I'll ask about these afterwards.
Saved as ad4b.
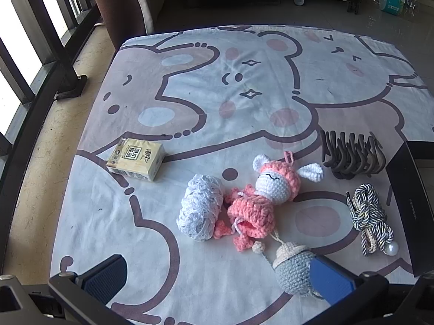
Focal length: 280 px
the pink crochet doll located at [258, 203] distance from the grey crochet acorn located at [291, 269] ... 83 mm
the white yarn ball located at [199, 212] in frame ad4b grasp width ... 49 mm
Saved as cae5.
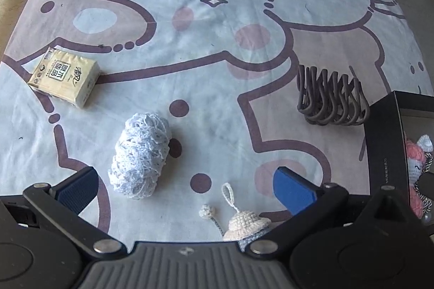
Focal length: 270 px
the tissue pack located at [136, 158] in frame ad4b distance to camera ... 383 mm
